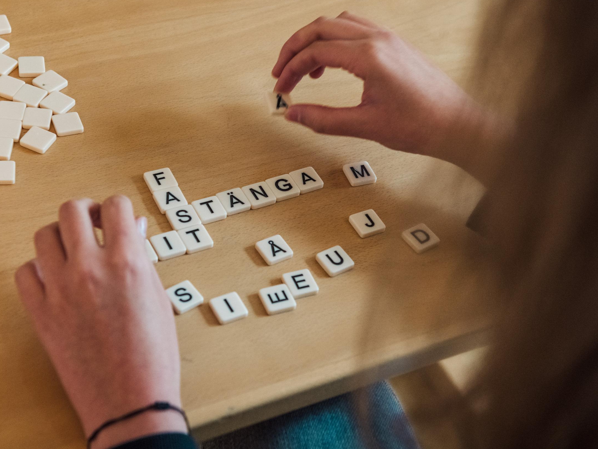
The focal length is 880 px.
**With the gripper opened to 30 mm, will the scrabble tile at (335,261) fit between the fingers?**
Yep

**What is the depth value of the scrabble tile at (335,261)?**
Roughly 476 mm

